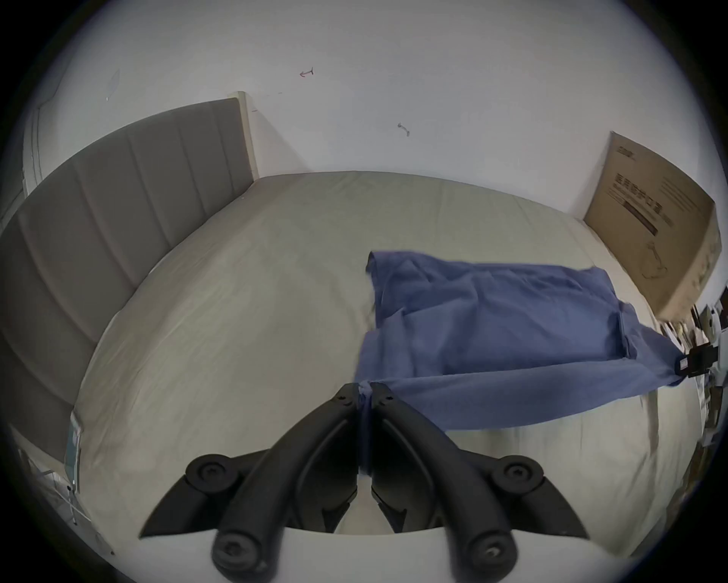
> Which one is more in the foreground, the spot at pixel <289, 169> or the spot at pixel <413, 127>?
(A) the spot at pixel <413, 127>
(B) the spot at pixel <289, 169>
A
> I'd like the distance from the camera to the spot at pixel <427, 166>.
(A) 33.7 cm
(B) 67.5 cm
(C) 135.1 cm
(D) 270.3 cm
B
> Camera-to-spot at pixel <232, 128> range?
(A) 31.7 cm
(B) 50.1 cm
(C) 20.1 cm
B
